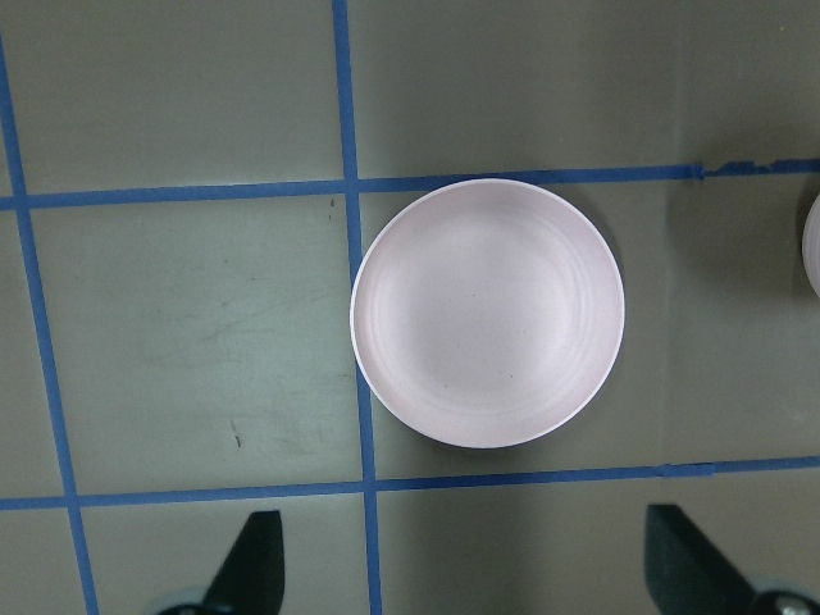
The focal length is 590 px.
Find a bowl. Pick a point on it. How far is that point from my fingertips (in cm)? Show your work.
Where the fingertips would meet: at (459, 522), depth ≈ 16.0 cm
Bowl: at (488, 300), depth ≈ 45.2 cm
Ahead = object depth - fingertip depth = 45.2 - 16.0 = 29.2 cm
Right of the fingertips ≈ 4.4 cm
Down from the fingertips ≈ -6.3 cm
Distance = √(ahead² + right² + down²) = √(29.2² + 4.4² + (-6.3)²) = 30.2 cm
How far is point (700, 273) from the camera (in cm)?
45.4
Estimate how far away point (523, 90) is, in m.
0.42
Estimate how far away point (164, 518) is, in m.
0.49
